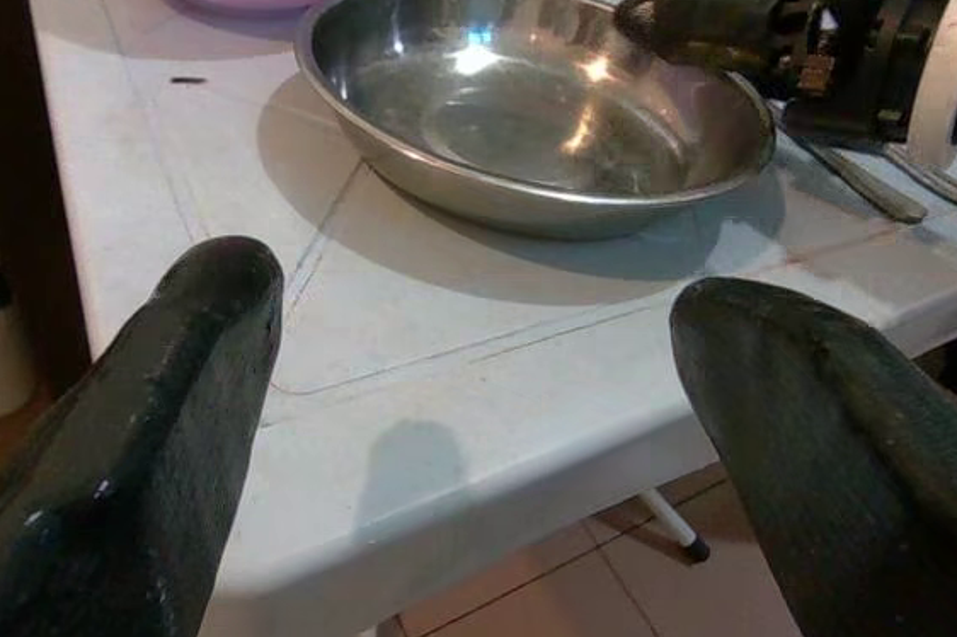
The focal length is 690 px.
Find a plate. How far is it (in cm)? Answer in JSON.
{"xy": [535, 111], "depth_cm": 27.7}
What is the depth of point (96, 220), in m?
0.20
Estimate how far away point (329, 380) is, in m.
0.16
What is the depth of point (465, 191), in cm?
19.8
